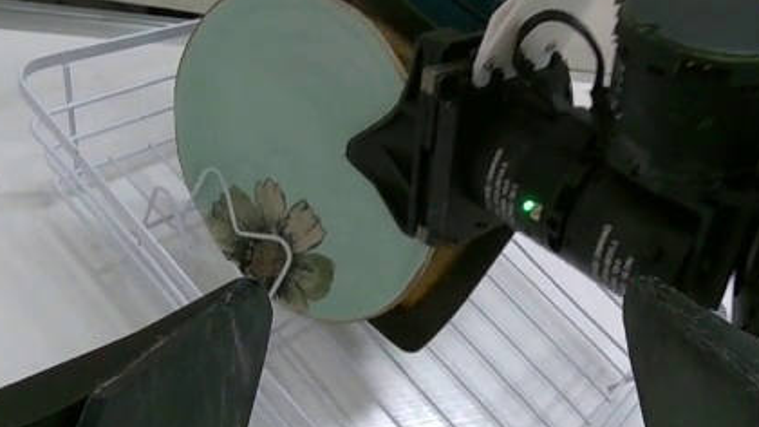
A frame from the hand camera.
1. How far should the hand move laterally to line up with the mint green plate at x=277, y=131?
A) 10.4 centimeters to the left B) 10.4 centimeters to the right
A)
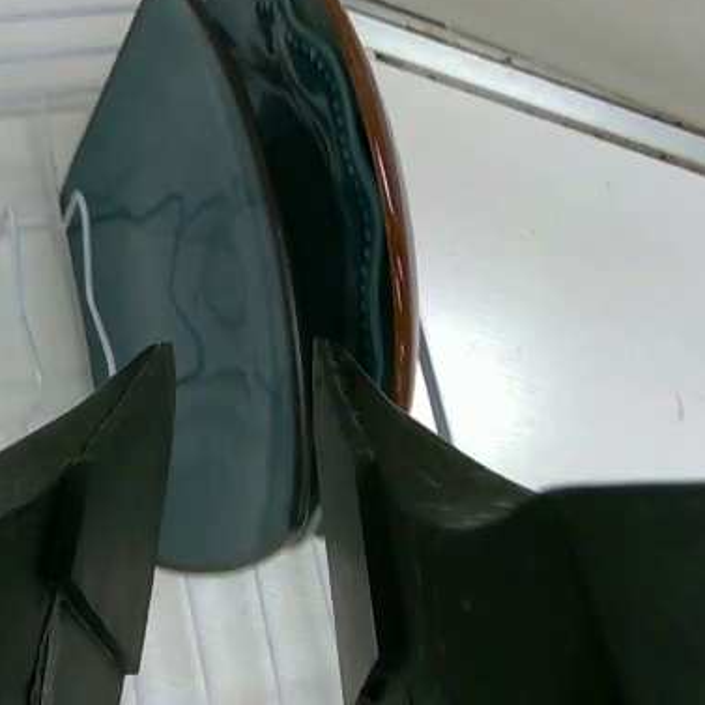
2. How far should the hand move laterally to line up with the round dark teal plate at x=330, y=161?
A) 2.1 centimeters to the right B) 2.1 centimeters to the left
A)
